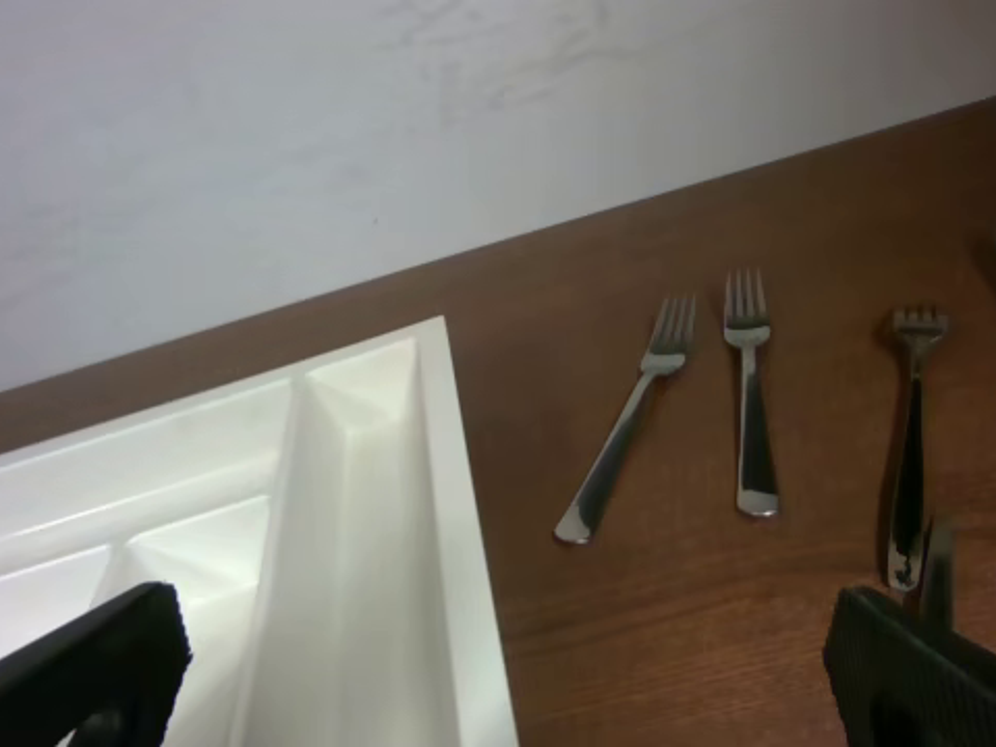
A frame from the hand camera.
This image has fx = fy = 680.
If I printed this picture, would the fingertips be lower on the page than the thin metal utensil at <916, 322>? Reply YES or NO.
YES.

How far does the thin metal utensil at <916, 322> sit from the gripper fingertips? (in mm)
364 millimeters, roughly.

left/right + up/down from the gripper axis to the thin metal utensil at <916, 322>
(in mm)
Go 229 millimeters right and 58 millimeters down.

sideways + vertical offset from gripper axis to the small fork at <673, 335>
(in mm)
The gripper should go 107 millimeters right and 83 millimeters down.

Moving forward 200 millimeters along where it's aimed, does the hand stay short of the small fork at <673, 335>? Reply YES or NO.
YES.

